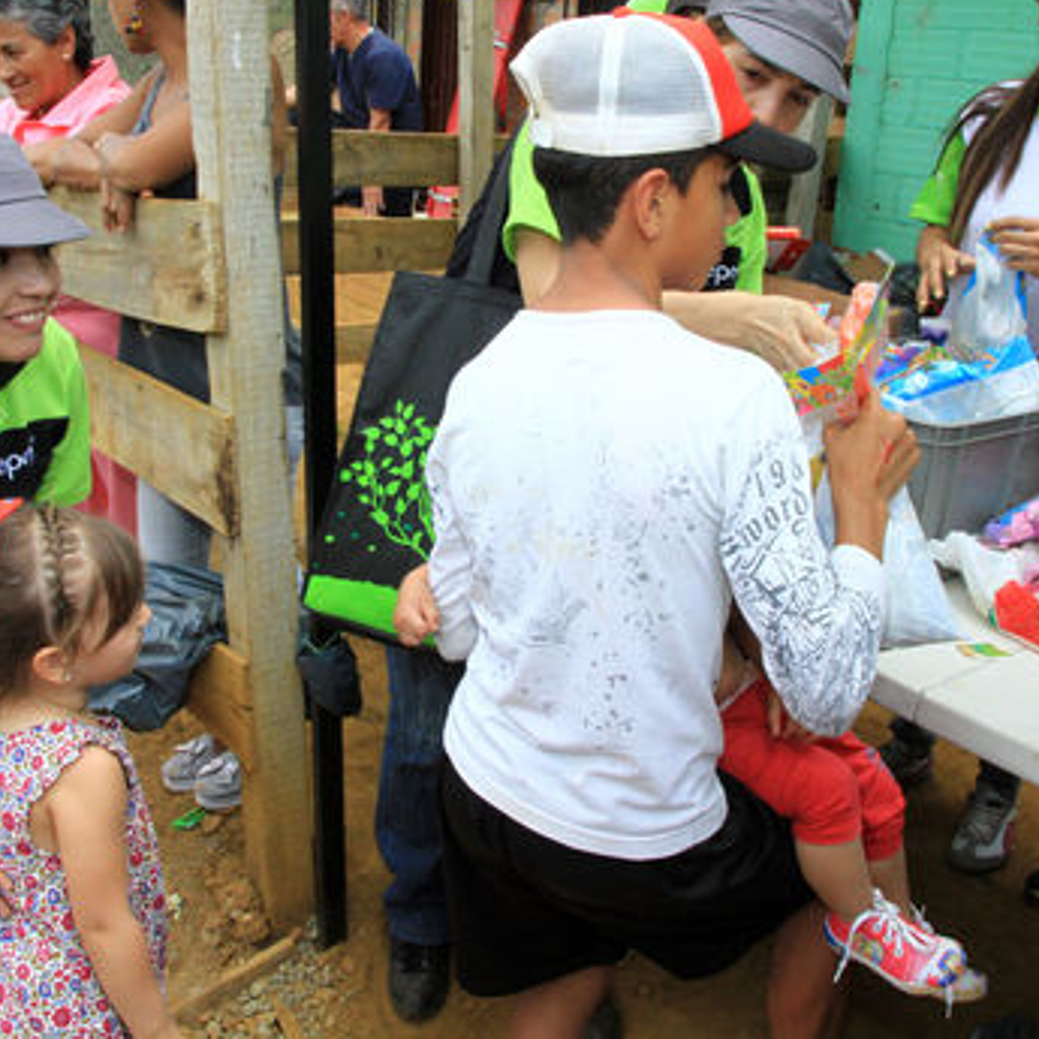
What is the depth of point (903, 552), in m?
1.570
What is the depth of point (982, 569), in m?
1.858
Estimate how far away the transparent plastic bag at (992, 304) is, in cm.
208.4
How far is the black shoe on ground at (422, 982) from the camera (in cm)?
246.3
